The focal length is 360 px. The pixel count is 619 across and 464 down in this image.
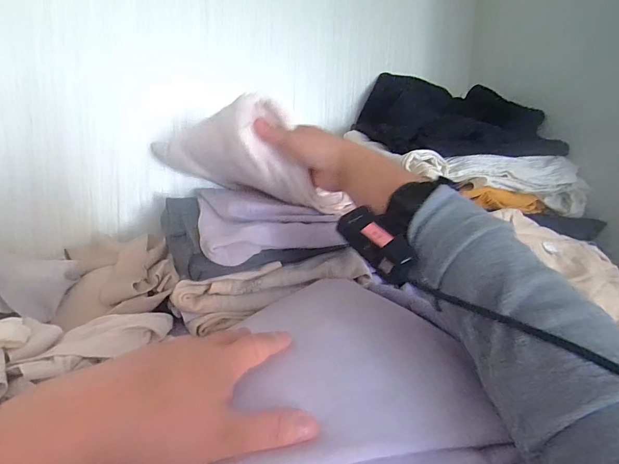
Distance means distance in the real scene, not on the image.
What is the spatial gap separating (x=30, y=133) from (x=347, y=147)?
1.421 feet

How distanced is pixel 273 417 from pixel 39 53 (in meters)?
0.56

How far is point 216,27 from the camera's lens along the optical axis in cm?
56.3

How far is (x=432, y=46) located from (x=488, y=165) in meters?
0.35

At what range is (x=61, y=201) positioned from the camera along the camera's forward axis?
512 mm

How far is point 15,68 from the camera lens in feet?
1.55

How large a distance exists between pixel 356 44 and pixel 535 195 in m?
0.41

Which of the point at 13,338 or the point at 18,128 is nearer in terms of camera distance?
the point at 13,338

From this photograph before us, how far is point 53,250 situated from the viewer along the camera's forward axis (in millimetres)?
512

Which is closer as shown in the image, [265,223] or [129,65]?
[265,223]

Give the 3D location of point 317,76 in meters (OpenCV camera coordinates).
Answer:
(0.014, -0.276, 0.643)

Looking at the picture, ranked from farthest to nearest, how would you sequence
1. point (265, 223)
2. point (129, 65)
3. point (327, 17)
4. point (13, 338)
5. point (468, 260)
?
point (327, 17)
point (129, 65)
point (265, 223)
point (13, 338)
point (468, 260)

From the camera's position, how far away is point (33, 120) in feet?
1.60

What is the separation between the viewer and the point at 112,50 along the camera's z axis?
0.51 m

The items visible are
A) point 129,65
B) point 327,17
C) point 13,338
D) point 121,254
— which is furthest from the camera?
point 327,17

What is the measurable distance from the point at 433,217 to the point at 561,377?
0.437 ft

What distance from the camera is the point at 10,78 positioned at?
47.2 cm

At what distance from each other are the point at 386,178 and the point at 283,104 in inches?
13.93

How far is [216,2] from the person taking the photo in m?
0.56

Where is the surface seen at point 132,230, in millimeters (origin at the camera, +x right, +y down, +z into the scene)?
(-271, -3, 554)

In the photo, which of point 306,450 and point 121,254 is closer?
point 306,450

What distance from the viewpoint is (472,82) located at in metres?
0.75

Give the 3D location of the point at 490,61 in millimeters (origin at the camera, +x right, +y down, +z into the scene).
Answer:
(375, -355, 750)
